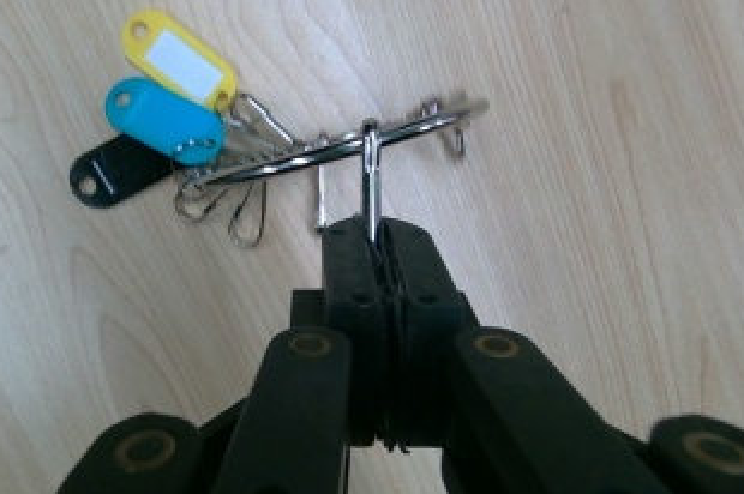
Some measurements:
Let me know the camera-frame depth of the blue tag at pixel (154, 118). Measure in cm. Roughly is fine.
18 centimeters from the camera.

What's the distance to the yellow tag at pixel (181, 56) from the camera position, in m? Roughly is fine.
The yellow tag at pixel (181, 56) sits about 0.19 meters away.

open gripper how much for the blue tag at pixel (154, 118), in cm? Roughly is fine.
That'd be about 2 centimeters.

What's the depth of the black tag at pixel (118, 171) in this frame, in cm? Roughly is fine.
Depth: 19 centimeters.

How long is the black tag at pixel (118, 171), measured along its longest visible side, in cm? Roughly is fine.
Around 3 centimeters long.

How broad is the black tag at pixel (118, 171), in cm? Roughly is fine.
roughly 2 centimeters

